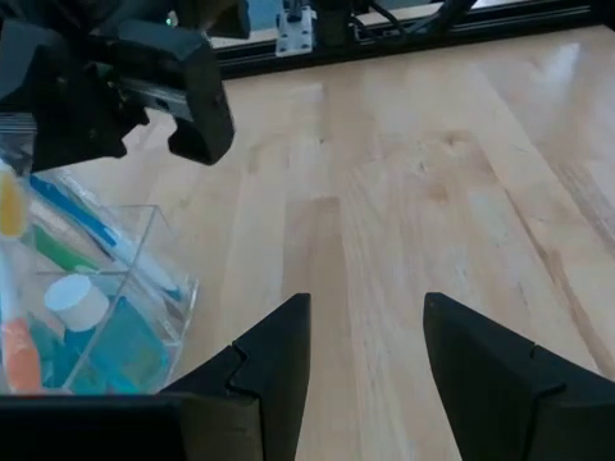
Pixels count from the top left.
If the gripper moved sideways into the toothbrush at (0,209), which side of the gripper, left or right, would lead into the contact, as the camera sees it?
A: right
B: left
B
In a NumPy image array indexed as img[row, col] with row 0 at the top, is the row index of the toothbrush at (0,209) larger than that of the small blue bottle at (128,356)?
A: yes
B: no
B
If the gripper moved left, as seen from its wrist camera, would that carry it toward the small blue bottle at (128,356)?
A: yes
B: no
A
